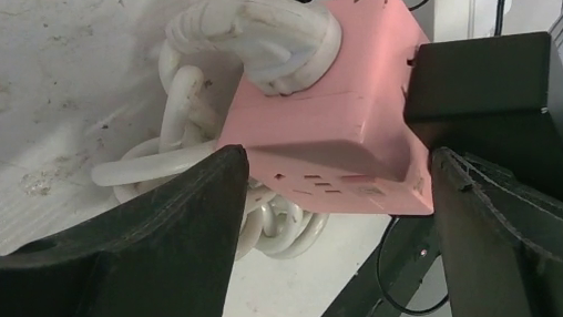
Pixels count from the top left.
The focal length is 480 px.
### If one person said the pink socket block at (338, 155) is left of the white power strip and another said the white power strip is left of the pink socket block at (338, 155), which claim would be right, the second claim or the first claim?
The first claim.

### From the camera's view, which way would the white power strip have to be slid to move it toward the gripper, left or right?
Left.

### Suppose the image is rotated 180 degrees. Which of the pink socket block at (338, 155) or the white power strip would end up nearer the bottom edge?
The white power strip.

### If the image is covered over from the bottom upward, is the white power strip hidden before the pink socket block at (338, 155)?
No.

